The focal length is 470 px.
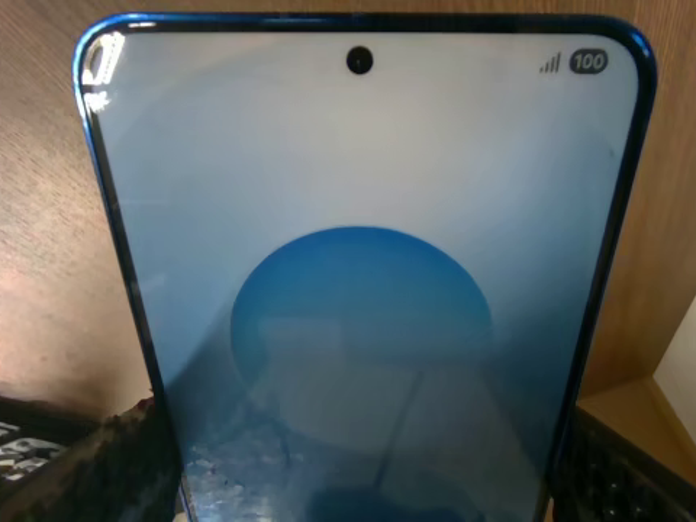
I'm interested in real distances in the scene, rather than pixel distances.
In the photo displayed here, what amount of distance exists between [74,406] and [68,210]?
0.299 m

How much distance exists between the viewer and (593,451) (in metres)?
0.074

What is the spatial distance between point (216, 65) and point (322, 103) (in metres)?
0.015

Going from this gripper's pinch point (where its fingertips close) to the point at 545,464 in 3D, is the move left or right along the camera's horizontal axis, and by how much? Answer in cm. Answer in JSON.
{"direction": "right", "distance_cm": 3.4}

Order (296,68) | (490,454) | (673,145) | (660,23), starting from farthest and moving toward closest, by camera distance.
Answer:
(673,145), (660,23), (490,454), (296,68)

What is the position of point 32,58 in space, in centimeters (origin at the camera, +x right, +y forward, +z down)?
(-14.7, 22.6, -9.4)

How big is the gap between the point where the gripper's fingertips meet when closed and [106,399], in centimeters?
49.9

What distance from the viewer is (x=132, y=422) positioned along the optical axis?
0.271ft

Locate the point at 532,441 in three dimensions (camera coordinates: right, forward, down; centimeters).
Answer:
(3.5, 8.7, 3.4)

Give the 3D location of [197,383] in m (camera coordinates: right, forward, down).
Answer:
(-0.027, 0.087, 0.022)

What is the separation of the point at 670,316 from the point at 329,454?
2.370 ft

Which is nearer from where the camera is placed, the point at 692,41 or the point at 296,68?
the point at 296,68

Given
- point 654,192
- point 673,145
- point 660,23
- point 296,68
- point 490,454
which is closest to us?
point 296,68

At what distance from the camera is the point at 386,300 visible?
0.077 meters

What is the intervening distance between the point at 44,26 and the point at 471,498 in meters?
0.253

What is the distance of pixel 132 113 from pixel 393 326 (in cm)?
5.1

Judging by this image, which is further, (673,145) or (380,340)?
(673,145)

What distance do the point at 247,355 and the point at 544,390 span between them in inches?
2.08

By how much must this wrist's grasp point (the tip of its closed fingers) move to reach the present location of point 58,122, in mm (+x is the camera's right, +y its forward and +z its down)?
(-156, 158, -106)

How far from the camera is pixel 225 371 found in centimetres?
8.5

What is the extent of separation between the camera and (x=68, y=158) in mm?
271

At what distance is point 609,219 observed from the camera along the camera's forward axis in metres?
0.067

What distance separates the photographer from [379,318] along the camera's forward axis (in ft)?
0.257

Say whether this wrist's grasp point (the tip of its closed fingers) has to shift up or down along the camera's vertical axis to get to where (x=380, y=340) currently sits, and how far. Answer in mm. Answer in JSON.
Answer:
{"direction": "up", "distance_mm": 20}

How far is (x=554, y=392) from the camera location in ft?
0.267

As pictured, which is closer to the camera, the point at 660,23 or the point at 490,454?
the point at 490,454

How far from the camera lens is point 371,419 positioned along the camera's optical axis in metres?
0.088
